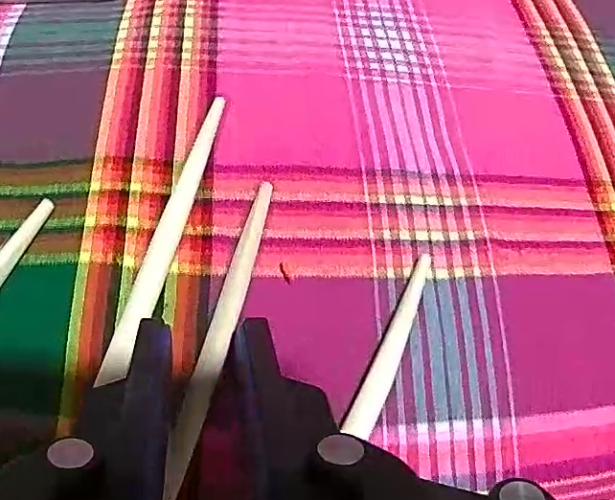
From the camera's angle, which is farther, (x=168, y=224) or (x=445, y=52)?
(x=445, y=52)

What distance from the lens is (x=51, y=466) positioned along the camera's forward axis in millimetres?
69

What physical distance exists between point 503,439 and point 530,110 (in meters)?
0.101

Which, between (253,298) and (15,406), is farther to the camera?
(253,298)

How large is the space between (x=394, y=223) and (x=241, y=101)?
0.179ft

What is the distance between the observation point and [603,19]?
8.08 inches

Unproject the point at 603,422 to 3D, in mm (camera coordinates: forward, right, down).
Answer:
(131, 76, 44)

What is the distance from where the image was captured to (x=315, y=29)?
0.587 ft

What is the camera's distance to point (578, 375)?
0.446 feet

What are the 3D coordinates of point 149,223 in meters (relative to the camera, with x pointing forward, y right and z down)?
(0.139, -0.038, -0.006)

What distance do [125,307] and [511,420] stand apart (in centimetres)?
9.3

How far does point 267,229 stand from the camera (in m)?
0.143

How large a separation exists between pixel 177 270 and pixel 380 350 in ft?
0.164

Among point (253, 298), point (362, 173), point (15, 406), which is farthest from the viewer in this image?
point (362, 173)

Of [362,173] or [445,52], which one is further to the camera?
[445,52]

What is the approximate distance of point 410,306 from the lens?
0.137m

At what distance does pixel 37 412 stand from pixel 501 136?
0.144 m

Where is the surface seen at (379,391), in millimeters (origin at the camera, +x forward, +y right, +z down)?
(127, 16, 31)

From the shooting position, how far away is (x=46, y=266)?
130mm

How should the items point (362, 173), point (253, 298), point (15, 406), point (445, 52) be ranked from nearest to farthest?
point (15, 406), point (253, 298), point (362, 173), point (445, 52)

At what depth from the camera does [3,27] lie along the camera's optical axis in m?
0.165

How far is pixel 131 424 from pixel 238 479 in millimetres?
41

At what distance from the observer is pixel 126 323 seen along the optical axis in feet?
0.414
